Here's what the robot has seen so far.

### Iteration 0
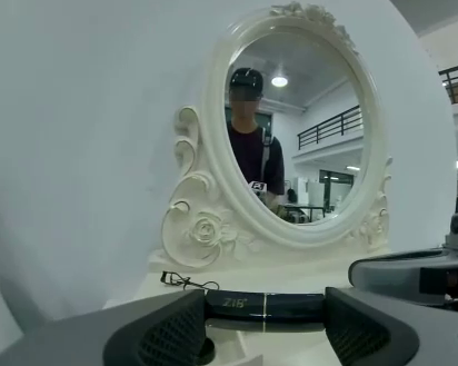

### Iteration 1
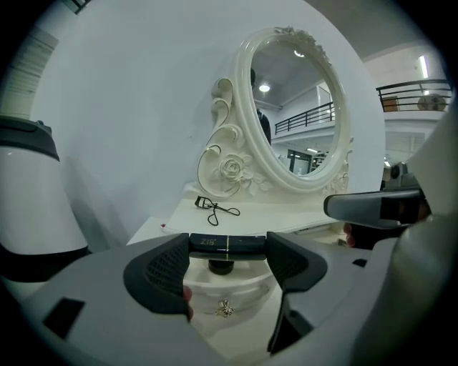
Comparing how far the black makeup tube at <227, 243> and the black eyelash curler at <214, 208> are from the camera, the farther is the black eyelash curler.
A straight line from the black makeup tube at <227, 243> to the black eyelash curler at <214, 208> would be 5.3 inches long.
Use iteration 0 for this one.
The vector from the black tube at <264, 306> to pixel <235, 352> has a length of 8.2 inches.
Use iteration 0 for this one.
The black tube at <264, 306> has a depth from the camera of 3.0 inches.
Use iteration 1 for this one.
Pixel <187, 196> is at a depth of 10.9 inches.
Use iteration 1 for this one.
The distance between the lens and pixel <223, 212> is 9.5 inches.
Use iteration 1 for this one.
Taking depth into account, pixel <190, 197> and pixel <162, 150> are 6.0 inches apart.
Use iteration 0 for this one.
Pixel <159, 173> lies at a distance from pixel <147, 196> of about 2.0 inches.
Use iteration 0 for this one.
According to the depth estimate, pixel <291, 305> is 2.8 inches from the camera.
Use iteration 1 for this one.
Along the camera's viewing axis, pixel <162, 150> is 10.6 inches out.
